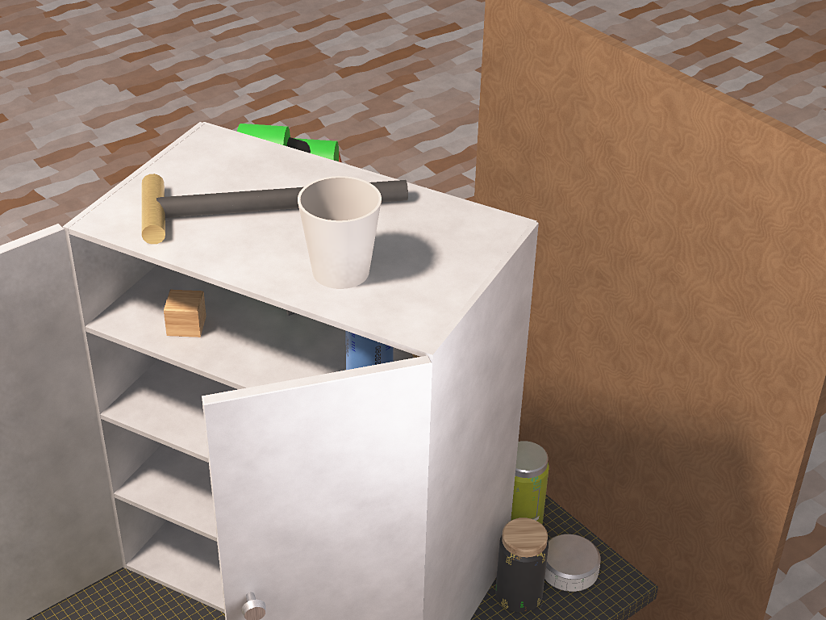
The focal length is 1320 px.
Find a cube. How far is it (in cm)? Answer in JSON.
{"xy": [185, 313], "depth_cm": 158.9}
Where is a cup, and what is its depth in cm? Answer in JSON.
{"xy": [339, 240], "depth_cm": 140.0}
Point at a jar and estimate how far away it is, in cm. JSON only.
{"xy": [522, 565], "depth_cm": 178.3}
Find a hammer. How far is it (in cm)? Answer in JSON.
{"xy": [227, 203], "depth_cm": 154.7}
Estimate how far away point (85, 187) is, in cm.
389.2
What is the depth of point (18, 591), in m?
1.782
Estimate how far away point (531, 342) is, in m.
2.420
